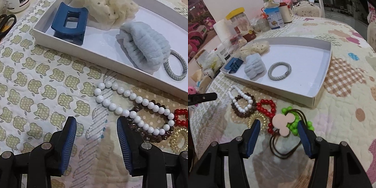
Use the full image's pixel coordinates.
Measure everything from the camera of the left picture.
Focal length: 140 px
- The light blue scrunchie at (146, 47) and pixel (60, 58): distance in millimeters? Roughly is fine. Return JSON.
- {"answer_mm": 119}
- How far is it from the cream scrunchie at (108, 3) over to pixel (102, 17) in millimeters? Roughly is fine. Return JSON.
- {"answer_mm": 31}
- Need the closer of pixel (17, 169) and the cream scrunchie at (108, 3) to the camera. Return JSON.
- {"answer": "pixel (17, 169)"}
